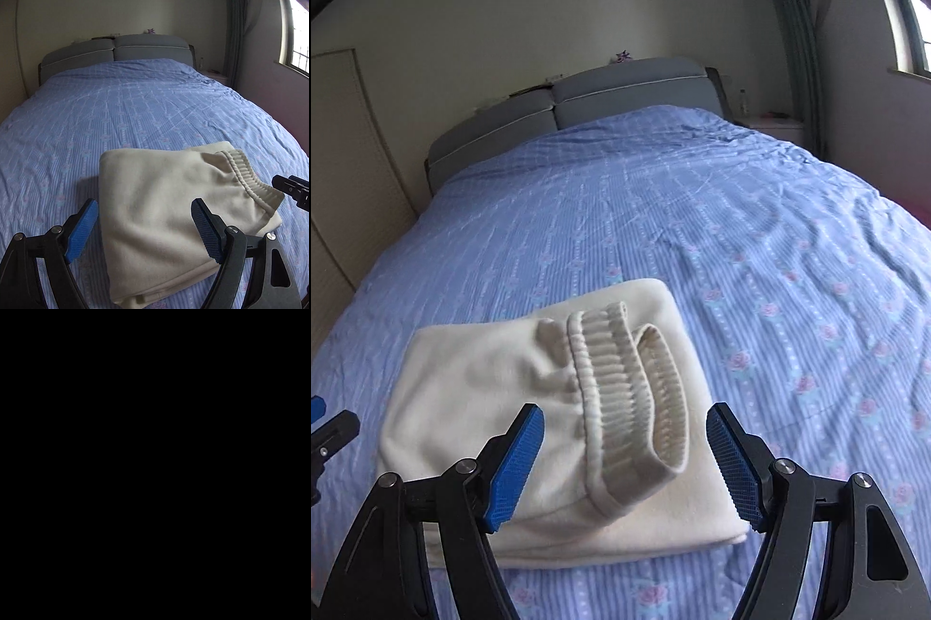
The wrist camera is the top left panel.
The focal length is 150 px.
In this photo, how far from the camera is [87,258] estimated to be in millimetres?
172

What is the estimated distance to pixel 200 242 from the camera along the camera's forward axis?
162 mm

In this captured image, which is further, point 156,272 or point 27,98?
point 27,98

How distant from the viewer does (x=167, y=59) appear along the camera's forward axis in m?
1.23

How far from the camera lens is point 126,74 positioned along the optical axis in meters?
0.97

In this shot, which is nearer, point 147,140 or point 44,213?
point 44,213

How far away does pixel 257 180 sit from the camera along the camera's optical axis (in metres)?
0.24

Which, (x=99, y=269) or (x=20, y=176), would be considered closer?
(x=99, y=269)

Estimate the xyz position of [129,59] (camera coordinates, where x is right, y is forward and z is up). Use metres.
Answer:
(-0.237, 1.280, 0.985)

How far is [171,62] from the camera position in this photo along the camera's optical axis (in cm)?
117.9

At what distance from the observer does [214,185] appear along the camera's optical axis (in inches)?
8.97

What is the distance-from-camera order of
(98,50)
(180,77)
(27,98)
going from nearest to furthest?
(180,77), (98,50), (27,98)

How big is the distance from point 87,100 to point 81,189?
1.560 ft

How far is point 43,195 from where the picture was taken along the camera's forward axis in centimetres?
24.1

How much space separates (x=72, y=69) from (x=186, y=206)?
1635 mm

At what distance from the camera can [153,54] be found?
1308 mm

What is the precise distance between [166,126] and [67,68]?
144.9 centimetres

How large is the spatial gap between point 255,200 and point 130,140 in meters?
0.32

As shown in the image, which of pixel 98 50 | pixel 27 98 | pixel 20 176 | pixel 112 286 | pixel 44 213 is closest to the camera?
pixel 112 286

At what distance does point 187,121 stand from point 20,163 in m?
0.55

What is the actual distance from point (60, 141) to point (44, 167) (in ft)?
0.35

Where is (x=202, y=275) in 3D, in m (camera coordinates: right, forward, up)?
(0.069, 0.139, -0.161)

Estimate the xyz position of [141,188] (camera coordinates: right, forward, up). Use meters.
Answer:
(-0.018, 0.208, -0.049)
